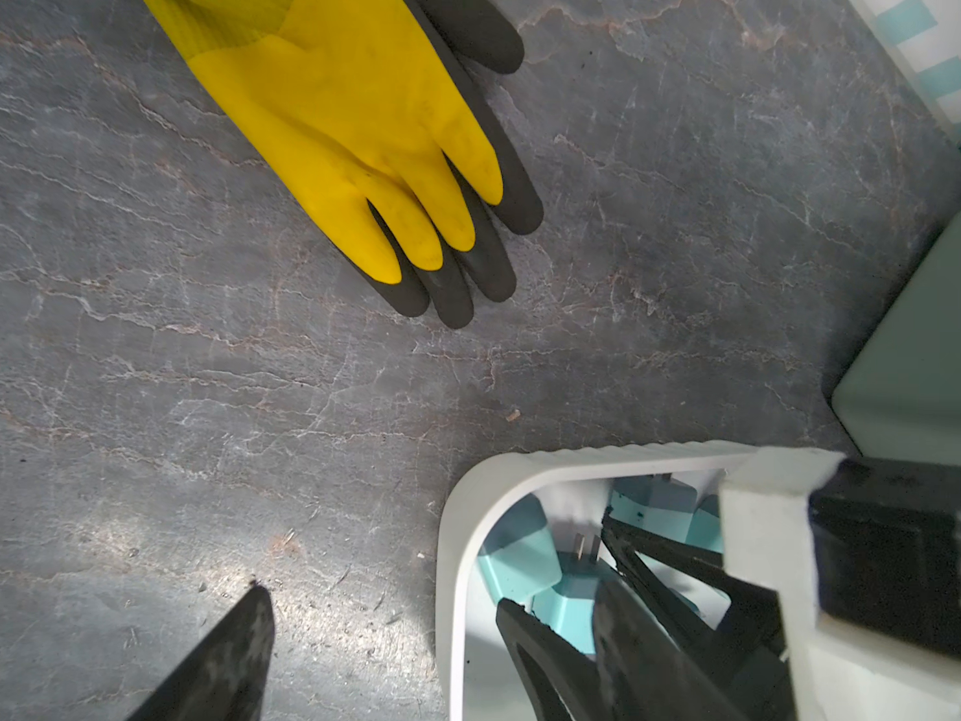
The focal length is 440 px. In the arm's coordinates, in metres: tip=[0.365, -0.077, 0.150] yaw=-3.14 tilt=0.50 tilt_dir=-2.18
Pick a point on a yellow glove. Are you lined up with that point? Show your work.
Yellow glove: pixel (341, 82)
Where the gripper would land: (349, 466)
Offset right in the picture ≈ -0.004 m
Offset up in the picture ≈ 0.163 m
Picture right, in the arm's axes = (cos(yaw), sin(yaw)) = (cos(-3.14), sin(-3.14)) = (-1.000, -0.002)
Picture up, in the arm's axes = (-sin(yaw), cos(yaw)) = (0.002, -1.000)
Move = offset right × picture right + offset up × picture up = -0.004 × (-1.000, -0.002) + 0.163 × (0.002, -1.000) = (0.004, -0.163) m
Target = tip + move = (0.365, -0.077) + (0.004, -0.163) = (0.369, -0.240) m
Distance to move = √(0.004² + (-0.163)²) = 0.163 m
Lined up (within 0.02 m)? 0.163 ≥ 0.02, so no
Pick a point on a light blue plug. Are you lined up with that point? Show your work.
Light blue plug: pixel (518, 560)
Where the gripper would land: (349, 466)
Offset right in the picture ≈ 0.087 m
Offset up in the picture ≈ -0.049 m
Picture right, in the arm's axes = (cos(yaw), sin(yaw)) = (cos(-3.14), sin(-3.14)) = (-1.000, -0.002)
Picture up, in the arm's axes = (-sin(yaw), cos(yaw)) = (0.002, -1.000)
Move = offset right × picture right + offset up × picture up = 0.087 × (-1.000, -0.002) + (-0.049) × (0.002, -1.000) = (-0.087, 0.049) m
Target = tip + move = (0.365, -0.077) + (-0.087, 0.049) = (0.278, -0.028) m
Distance to move = √((-0.087)² + 0.049²) = 0.100 m
Lined up (within 0.02 m)? 0.100 ≥ 0.02, so no
